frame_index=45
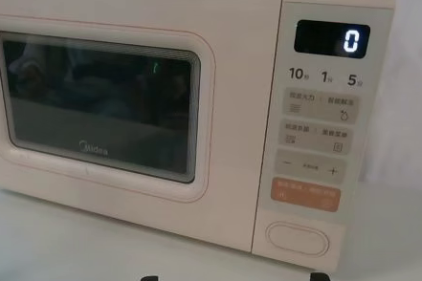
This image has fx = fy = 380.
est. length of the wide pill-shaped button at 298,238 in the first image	5.8 cm.
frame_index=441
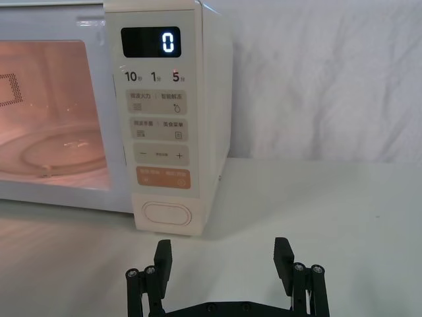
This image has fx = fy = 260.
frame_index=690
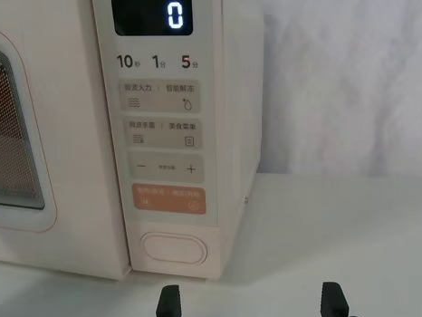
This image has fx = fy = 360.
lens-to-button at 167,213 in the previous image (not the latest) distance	29.5 cm.
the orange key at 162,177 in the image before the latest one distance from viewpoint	27.5 cm.
